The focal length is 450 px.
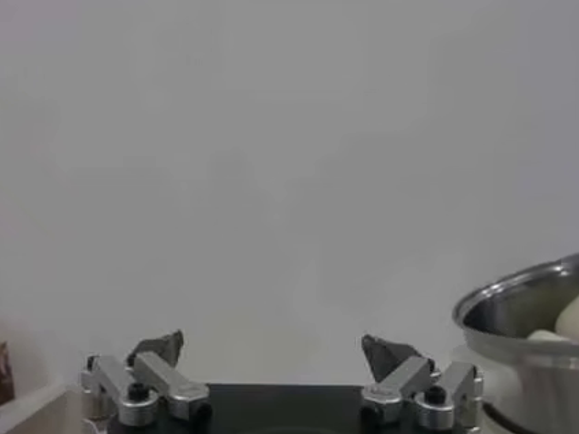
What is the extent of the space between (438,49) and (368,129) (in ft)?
0.50

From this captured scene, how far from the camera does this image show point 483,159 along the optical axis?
2.251 feet

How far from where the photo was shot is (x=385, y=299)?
697mm

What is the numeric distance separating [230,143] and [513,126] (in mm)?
419

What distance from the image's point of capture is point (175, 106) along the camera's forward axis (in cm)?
70.5

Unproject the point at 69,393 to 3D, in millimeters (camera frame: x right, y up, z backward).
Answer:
(-365, -292, -707)

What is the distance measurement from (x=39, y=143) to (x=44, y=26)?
0.621 feet

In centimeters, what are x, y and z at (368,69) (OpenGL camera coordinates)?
(11.8, 22.1, -69.4)

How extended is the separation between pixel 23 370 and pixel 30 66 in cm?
50.2

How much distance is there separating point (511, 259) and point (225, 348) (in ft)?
1.49

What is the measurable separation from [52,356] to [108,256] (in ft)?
0.64

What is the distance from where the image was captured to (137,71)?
2.319 ft

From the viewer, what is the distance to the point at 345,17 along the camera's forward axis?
0.69 meters

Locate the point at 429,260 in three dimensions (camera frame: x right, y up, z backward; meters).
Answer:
(0.209, -0.067, -0.694)

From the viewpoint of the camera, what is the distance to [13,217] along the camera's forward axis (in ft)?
2.33

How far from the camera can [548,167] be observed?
680 millimetres

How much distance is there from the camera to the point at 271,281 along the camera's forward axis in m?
0.70

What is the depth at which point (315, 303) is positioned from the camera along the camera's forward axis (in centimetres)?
70.1
